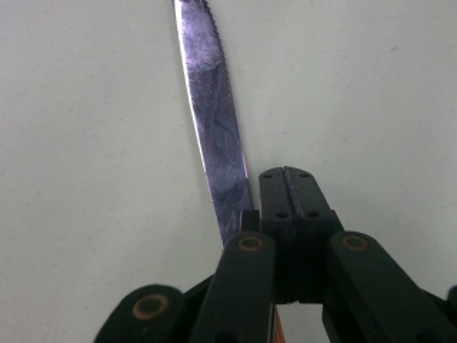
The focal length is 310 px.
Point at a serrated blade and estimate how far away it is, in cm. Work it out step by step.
Location: (213, 113)
Edges: (194, 123), (235, 115)
Span in pixels = √((235 − 194)² + (123 − 115)²) = 42 px
Real span ≈ 1.3 cm
Distance = focal length × real span ÷ span in pixels = 310 × 1.3 ÷ 42 = 9.6 cm
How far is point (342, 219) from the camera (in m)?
0.119
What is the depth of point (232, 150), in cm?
9.7
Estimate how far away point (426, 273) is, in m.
0.121
